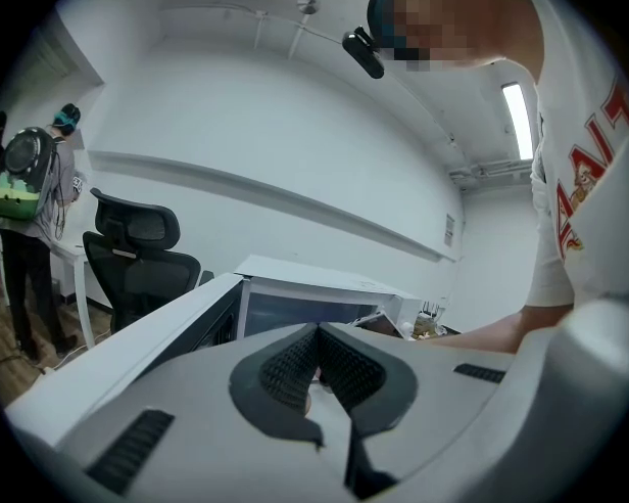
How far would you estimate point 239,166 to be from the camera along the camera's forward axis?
1022 mm

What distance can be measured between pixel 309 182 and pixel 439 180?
7.565 feet

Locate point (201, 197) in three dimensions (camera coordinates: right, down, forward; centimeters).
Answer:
(-92.9, -43.8, 106.7)

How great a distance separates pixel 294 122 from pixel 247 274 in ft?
4.865

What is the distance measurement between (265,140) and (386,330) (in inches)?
56.28

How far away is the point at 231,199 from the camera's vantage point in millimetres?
1160

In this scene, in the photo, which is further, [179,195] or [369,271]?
[369,271]

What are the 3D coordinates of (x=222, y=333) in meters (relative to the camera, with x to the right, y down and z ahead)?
(-0.129, 0.116, 0.183)

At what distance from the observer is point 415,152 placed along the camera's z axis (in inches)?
67.69

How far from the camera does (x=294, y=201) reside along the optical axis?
1360 mm

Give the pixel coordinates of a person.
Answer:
(31, 226)

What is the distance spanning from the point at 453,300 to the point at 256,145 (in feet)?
12.788

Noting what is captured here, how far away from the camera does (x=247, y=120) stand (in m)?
0.984

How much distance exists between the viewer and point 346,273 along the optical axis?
21.89 inches

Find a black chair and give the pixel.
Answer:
[137,254]

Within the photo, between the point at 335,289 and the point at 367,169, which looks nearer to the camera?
the point at 335,289

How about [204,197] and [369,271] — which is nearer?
[204,197]

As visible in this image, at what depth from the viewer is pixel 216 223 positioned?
1.134 metres

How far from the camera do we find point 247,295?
24.4cm
